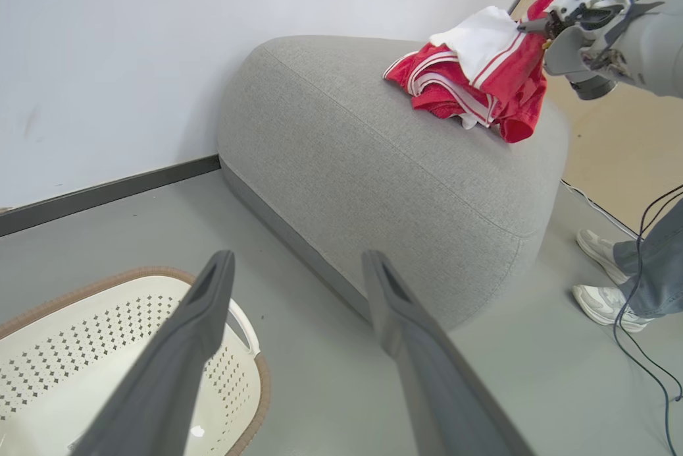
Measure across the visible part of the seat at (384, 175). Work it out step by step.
Actual size ≈ 53.5 cm
Edge pixels: (221, 105), (541, 244)
Apparent size = √((541 - 221)² + (244 - 105)²) = 349 px
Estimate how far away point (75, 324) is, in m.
0.34
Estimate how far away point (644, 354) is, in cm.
83.6
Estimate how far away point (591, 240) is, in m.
1.09
